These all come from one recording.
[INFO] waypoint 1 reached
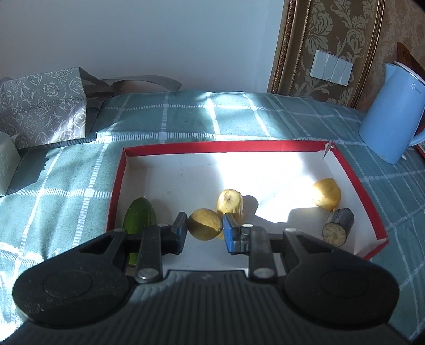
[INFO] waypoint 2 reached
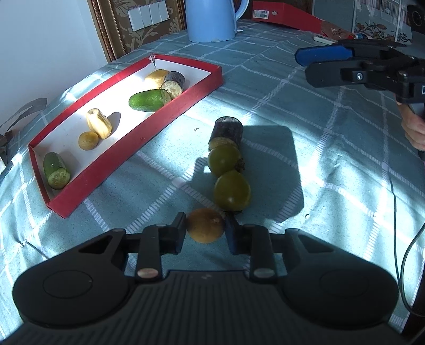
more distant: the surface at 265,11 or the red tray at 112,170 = surface at 265,11
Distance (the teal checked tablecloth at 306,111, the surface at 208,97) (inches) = 5.9
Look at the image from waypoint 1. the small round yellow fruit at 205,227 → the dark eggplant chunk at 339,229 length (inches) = 6.0
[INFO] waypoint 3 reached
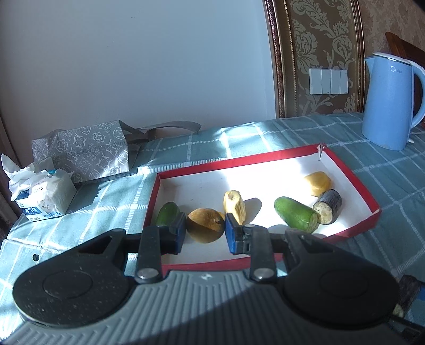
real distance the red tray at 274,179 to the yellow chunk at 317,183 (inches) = 3.0
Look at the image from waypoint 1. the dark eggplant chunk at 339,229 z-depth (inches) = 6.9
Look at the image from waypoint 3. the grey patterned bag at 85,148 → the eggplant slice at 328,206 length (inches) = 19.0
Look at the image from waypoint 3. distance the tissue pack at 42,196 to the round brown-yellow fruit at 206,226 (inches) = 14.3
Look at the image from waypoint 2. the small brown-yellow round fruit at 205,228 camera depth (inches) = 5.4
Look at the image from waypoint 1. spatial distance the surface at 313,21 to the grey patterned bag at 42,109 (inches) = 25.8
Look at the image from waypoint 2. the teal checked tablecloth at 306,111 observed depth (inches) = 10.2
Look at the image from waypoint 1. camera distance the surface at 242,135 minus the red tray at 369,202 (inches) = 5.1
